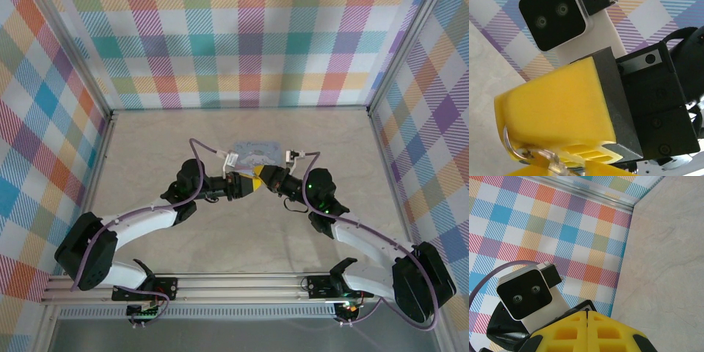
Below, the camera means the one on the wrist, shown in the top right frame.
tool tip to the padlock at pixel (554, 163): 15 millimetres
